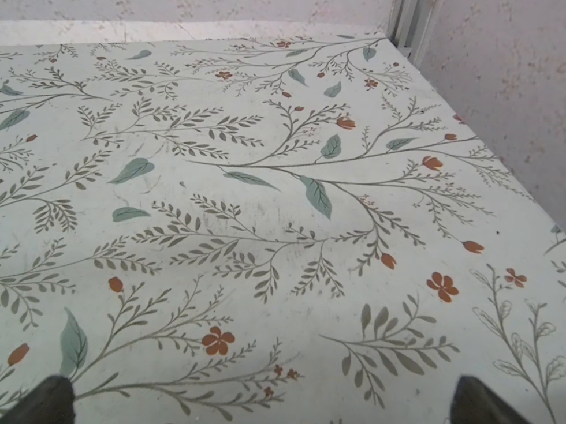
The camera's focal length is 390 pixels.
What's the z-distance of the spot at (286, 247) from the camera?
The range from the camera to the spot at (286, 247) is 235 mm.
Could you work out the distance between the spot at (116, 277) and the spot at (254, 344)?
A straight line from the spot at (116, 277) to the spot at (254, 344) would be 83 mm long.
which of the spot at (419, 314) and the spot at (149, 380) does the camera see from farther away
Between the spot at (419, 314) and the spot at (149, 380), the more distant from the lens is the spot at (419, 314).
Depth check: which is nearer the camera, the spot at (470, 257) or the spot at (254, 344)?
When the spot at (470, 257) and the spot at (254, 344) are compared by distance to the camera, the closer is the spot at (254, 344).
